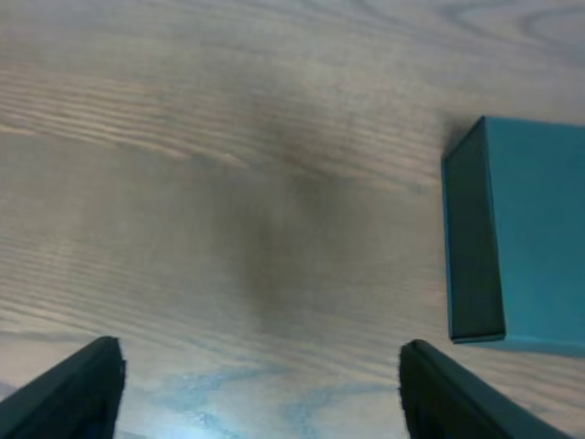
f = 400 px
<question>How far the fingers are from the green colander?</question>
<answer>The camera can't see the green colander from here.</answer>
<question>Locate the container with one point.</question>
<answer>[572, 238]</answer>
